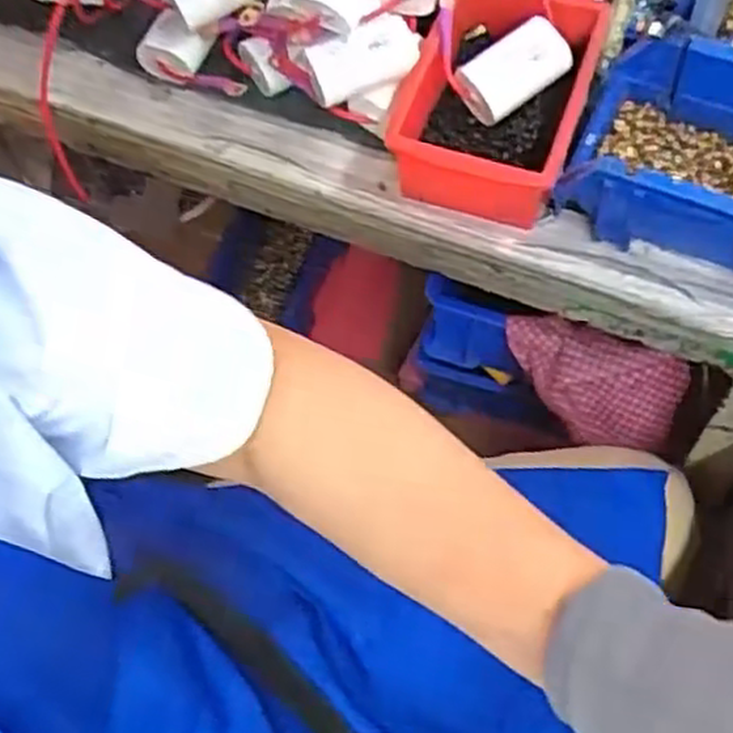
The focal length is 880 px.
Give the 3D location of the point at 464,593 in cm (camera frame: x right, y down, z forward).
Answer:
(3.5, 8.1, 31.1)

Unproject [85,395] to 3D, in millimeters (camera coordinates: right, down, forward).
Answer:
(-96, 10, 308)

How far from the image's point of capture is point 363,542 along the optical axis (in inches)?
14.05

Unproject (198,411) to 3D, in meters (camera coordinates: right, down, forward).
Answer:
(-0.065, 0.018, 0.348)

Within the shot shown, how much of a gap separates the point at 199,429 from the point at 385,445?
73mm

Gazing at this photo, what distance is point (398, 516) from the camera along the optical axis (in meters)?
0.332

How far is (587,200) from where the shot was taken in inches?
19.62

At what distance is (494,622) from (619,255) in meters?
0.267

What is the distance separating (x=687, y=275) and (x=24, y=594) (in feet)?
1.222

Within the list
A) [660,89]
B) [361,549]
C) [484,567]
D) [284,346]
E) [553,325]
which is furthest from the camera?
[553,325]

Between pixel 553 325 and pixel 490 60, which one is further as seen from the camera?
pixel 553 325

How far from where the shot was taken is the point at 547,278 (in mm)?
503

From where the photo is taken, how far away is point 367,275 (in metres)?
0.925

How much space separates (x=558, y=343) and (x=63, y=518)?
38.8 centimetres

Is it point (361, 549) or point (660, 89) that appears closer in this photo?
point (361, 549)

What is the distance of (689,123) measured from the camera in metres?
0.505

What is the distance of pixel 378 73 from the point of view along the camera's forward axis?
0.525 meters

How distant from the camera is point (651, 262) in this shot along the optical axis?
19.44 inches

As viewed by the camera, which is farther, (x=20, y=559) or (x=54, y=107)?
(x=54, y=107)

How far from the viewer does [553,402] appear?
2.124ft

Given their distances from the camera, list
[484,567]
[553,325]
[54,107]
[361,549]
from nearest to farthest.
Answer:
[484,567] < [361,549] < [54,107] < [553,325]

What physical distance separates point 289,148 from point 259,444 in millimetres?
248

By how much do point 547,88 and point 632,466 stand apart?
0.817ft
